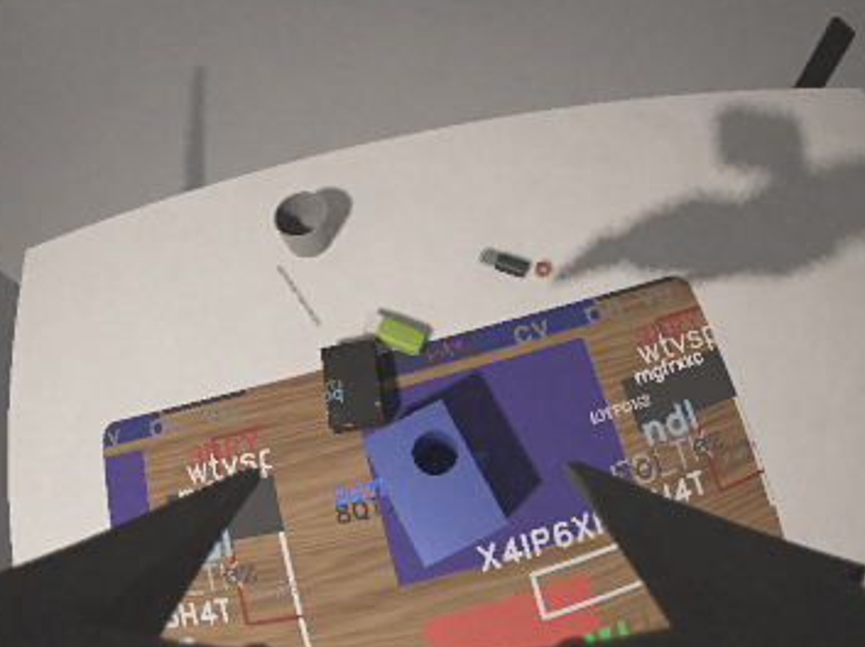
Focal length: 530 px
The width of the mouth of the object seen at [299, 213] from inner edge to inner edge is 4.6 cm.
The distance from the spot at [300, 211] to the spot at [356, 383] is 18.3 cm.
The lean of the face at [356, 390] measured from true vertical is 90°.
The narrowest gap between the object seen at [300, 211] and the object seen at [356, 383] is 9.9 cm.
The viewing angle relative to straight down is 23°.
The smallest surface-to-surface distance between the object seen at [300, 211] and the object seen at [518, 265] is 13.6 cm.
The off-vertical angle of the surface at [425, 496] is 90°.
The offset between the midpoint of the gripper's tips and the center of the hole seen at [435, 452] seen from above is 3.6 cm.
